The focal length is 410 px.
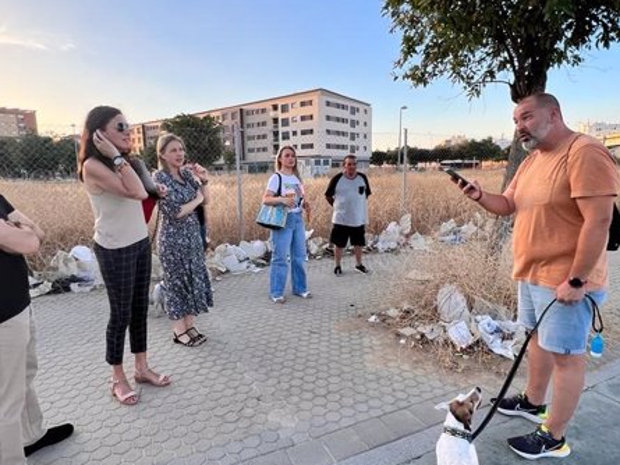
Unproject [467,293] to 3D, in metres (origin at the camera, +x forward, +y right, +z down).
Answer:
(4.15, 1.58, 0.62)

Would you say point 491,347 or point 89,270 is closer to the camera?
point 491,347

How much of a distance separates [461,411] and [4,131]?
791 cm

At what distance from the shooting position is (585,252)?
2.01m

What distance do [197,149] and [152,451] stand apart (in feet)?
32.6

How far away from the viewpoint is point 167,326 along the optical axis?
4323 mm

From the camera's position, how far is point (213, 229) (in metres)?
7.57

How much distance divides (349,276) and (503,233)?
2.23 meters

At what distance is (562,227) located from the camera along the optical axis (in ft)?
7.10

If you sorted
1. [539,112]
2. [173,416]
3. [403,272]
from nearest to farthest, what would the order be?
[539,112], [173,416], [403,272]

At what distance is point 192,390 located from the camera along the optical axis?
308 cm

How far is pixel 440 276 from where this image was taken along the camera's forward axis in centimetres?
440

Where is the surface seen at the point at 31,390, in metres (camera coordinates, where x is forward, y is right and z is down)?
(2.36, -1.64, 0.93)

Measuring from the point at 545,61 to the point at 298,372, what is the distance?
362 centimetres

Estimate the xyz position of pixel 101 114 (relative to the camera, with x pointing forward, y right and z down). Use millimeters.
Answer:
(2631, -1336, -744)

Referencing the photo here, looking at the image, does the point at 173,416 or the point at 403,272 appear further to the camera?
the point at 403,272

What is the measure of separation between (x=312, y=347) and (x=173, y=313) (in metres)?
1.33

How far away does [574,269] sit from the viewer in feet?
6.75

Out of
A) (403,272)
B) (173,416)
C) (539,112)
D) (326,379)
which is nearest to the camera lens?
(539,112)

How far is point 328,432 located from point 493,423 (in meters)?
1.09

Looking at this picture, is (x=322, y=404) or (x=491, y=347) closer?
(x=322, y=404)

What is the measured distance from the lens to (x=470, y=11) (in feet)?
11.3

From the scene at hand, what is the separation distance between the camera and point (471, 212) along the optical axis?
33.1ft
